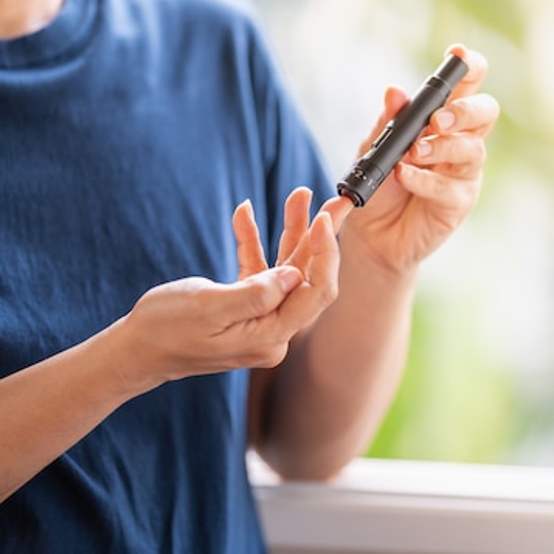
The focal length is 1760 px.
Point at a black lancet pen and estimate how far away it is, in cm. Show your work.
Position in the image: (401, 134)
Edges: (348, 197), (460, 59)
Span in pixels = √((460 − 348)² + (197 − 59)²) = 178 px
True span ≈ 9.8 cm
Distance from the camera = focal length × true span / span in pixels = 1760 × 9.8 / 178 = 96.9 cm
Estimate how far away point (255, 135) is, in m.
1.141
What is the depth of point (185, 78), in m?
1.129
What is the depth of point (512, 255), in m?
1.270
